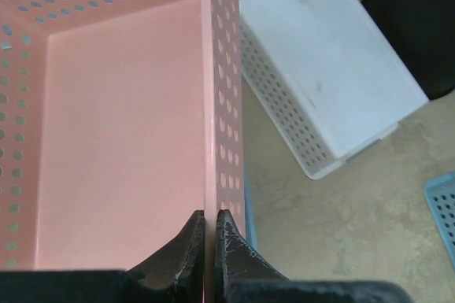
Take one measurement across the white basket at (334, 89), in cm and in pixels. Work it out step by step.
Real span ≈ 20.9 cm
Opposite edges: (261, 102), (376, 26)
Span in pixels = √((376 - 261)² + (102 - 26)²) = 138 px
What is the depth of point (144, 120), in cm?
24.5
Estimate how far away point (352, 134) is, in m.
0.414
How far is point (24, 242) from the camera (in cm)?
25.7
